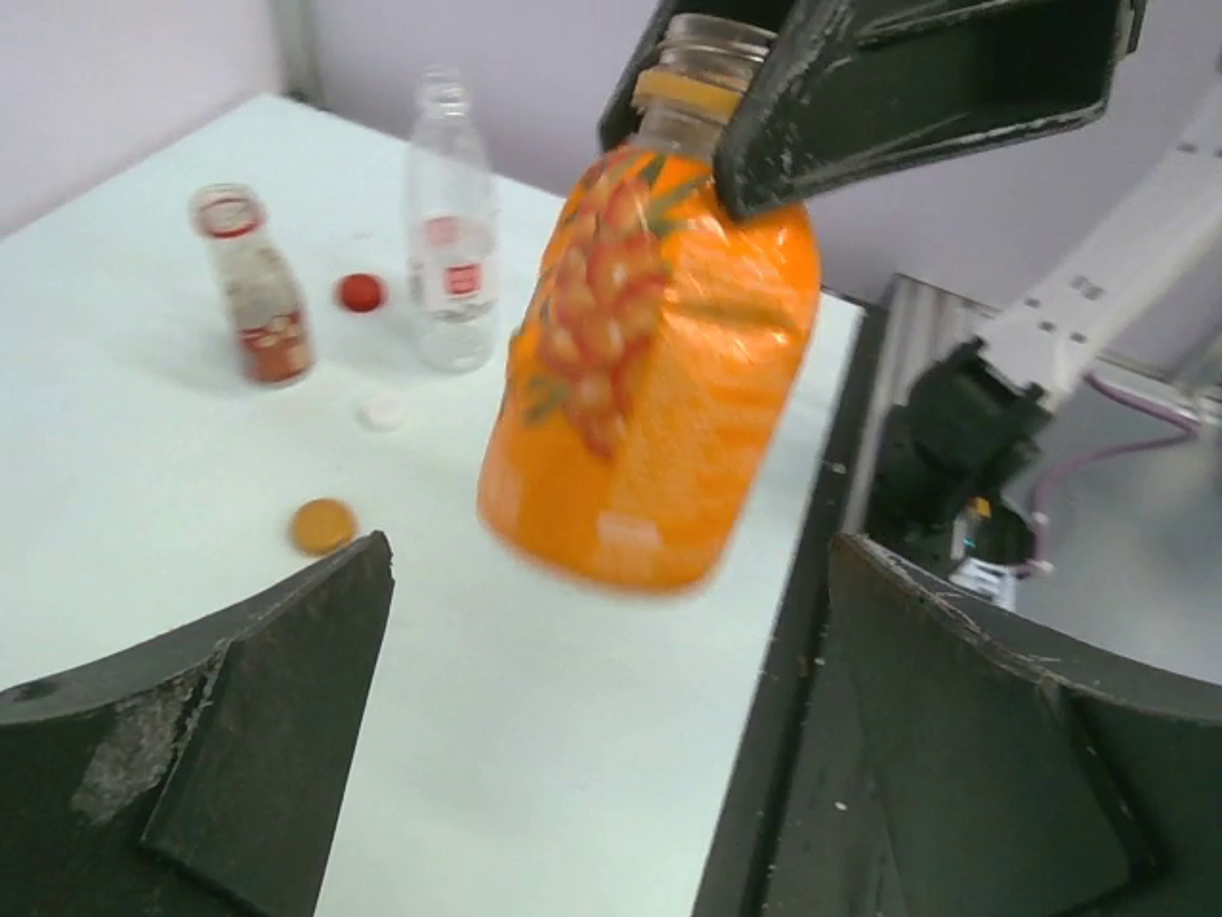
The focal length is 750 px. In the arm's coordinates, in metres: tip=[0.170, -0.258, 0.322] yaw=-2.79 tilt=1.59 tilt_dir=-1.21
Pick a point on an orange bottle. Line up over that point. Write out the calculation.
Orange bottle: at (659, 342)
Spot straight below the gripper: (529, 890)
Error right in the picture ≈ 0.006 m
Error up in the picture ≈ 0.028 m
Picture right, in the arm's axes = (cos(yaw), sin(yaw)) = (cos(-2.79), sin(-2.79)) = (-0.939, -0.344)
Picture up, in the arm's axes = (-sin(yaw), cos(yaw)) = (0.344, -0.939)
Move = error right × picture right + error up × picture up = 0.006 × (-0.939, -0.344) + 0.028 × (0.344, -0.939) = (0.004, -0.028) m
Target = tip + move = (0.170, -0.258) + (0.004, -0.028) = (0.174, -0.286) m
Length of the move = √(0.004² + (-0.028)²) = 0.028 m
Lined up before the move (within 0.02 m)? 0.028 ≥ 0.02, so no
